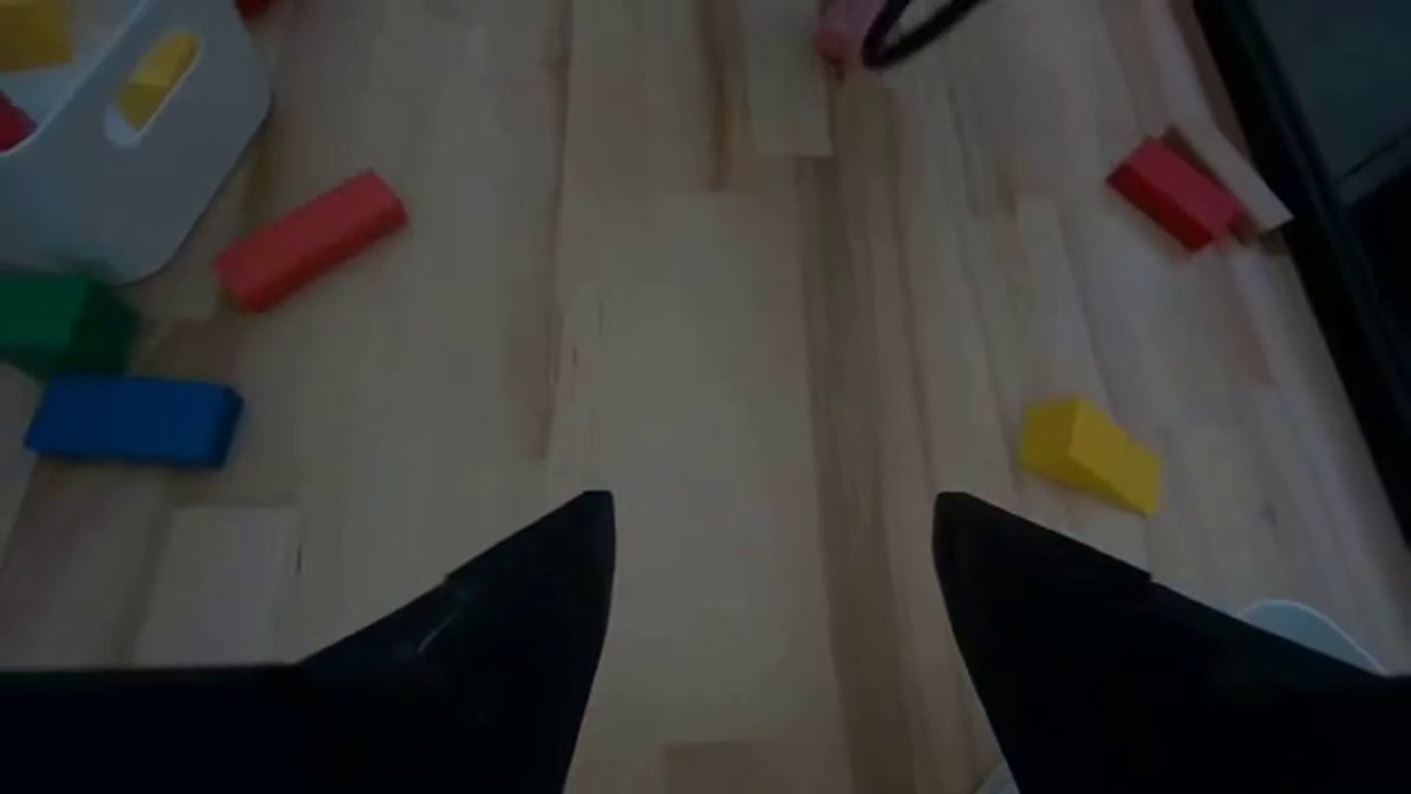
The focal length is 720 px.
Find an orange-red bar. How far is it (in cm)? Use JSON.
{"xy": [311, 237], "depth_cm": 29.7}
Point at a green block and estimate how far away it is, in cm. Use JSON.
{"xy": [56, 320], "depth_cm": 25.3}
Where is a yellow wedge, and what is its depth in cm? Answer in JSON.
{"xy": [1085, 451], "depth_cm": 29.7}
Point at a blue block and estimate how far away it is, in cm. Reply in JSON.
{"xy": [133, 420], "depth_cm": 25.8}
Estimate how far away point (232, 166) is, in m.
0.318
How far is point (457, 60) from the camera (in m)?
0.360
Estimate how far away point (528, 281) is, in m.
0.317
